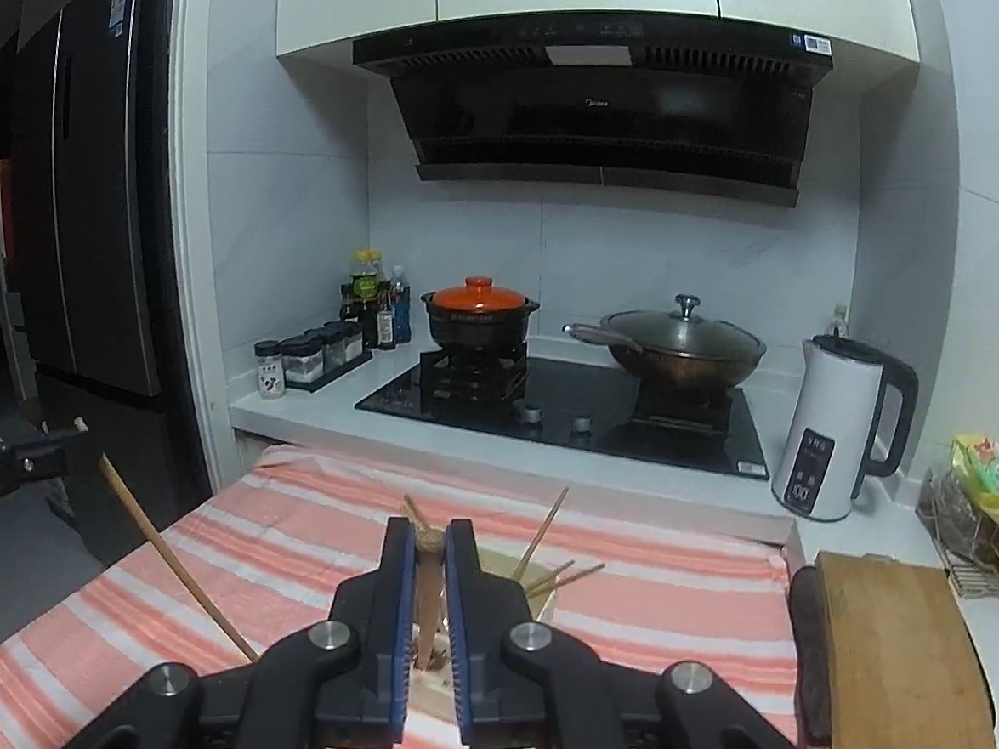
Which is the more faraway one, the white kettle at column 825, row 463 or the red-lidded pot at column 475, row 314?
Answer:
The red-lidded pot
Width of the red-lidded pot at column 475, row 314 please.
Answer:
Roughly 20.5 centimetres
